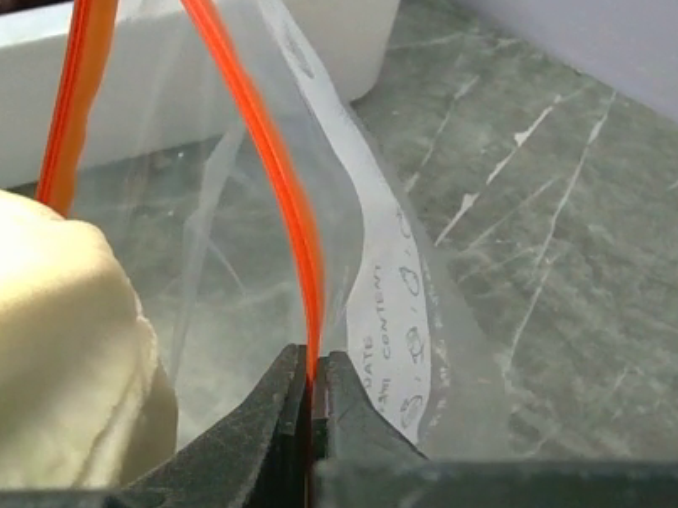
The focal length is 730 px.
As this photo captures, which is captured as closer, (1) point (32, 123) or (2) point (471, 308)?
(1) point (32, 123)

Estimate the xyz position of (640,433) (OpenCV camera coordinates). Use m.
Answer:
(0.172, 0.103, 0.412)

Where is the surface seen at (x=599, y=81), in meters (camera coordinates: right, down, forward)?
(0.201, -0.132, 0.563)

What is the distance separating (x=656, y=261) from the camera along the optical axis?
1.564 ft

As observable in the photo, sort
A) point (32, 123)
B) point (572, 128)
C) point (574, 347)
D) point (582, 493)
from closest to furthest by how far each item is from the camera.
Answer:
point (582, 493) < point (32, 123) < point (574, 347) < point (572, 128)

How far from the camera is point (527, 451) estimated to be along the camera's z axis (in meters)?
0.402

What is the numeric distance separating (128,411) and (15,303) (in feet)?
0.083

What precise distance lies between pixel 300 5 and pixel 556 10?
250 millimetres

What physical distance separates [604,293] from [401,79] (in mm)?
216

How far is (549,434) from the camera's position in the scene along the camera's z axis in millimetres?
409

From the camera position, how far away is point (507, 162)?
0.513 m

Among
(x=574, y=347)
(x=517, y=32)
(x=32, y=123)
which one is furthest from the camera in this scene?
(x=517, y=32)

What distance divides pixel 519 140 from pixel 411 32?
0.128 metres

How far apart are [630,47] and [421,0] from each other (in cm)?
16.8

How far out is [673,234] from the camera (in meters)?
0.489

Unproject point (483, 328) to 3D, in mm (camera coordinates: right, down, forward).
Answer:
(88, 45, 441)

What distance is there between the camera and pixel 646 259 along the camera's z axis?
47.7 centimetres

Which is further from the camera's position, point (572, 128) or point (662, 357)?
point (572, 128)

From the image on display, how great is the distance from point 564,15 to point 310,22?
23.8 centimetres

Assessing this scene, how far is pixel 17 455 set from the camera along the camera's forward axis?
100 millimetres

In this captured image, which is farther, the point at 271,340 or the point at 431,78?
the point at 431,78

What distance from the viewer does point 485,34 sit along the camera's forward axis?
582 mm

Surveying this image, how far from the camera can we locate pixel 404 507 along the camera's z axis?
0.033m
